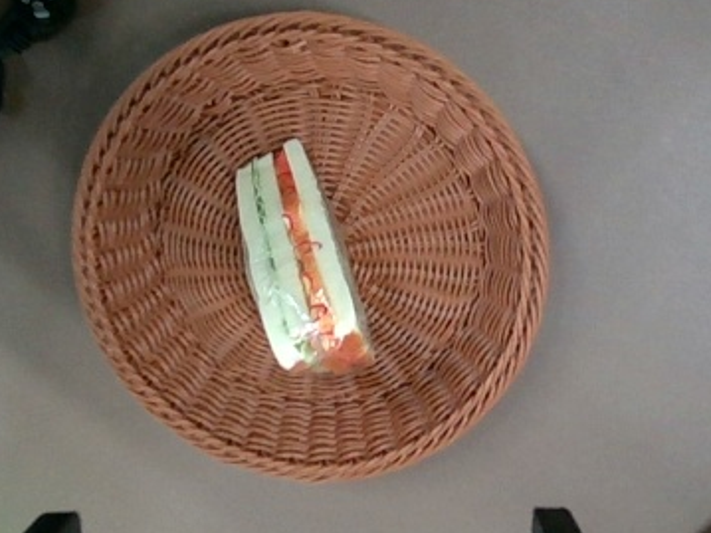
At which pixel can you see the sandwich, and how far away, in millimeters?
302,270, 426 millimetres
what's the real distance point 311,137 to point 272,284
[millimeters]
114
